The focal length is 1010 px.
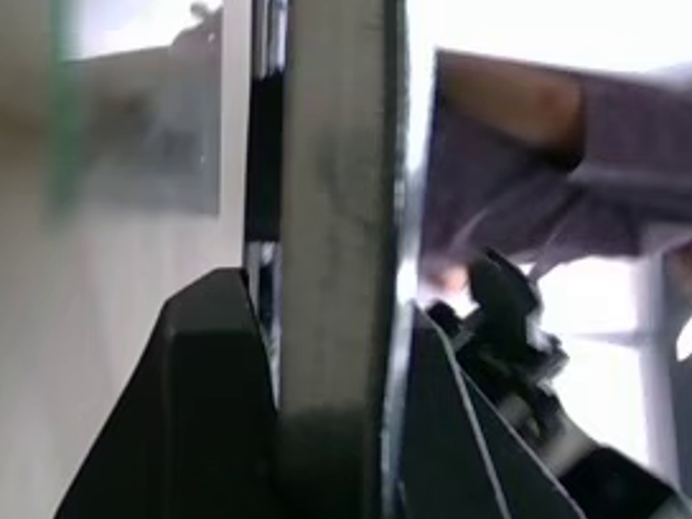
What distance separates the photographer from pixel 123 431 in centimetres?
7.2

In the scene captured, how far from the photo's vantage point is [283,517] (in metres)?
0.063

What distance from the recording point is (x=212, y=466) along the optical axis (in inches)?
2.59

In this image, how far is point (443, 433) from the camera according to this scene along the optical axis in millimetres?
71

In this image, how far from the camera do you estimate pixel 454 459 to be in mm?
69
